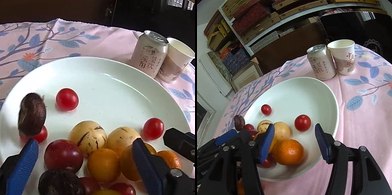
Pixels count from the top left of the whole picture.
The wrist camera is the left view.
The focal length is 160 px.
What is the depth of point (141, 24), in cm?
90.8
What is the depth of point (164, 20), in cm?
88.4
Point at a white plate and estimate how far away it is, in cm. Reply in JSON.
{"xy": [113, 80], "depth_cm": 27.1}
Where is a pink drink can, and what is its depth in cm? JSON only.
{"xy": [148, 53], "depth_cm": 26.9}
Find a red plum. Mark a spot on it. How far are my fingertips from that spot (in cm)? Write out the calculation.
Where the fingertips would meet: pixel (84, 142), depth ~ 13.1 cm
Red plum: pixel (63, 155), depth ~ 13.9 cm
Forward = object depth - fingertip depth = 13.9 - 13.1 = 0.8 cm
Right of the fingertips ~ -1.9 cm
Down from the fingertips ~ 1.6 cm
Distance = sqrt(forward**2 + right**2 + down**2) = sqrt(0.8**2 + (-1.9)**2 + 1.6**2) = 2.6 cm
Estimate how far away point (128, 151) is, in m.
0.141
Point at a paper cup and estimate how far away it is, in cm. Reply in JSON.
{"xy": [177, 62], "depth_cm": 27.6}
